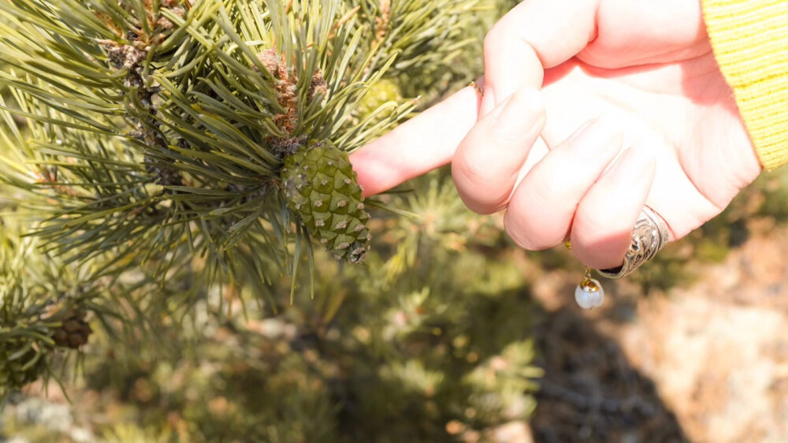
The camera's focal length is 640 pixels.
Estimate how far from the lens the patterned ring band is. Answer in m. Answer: approximately 0.167 m
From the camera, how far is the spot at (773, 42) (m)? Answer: approximately 0.156 m
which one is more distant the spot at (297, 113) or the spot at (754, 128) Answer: the spot at (754, 128)
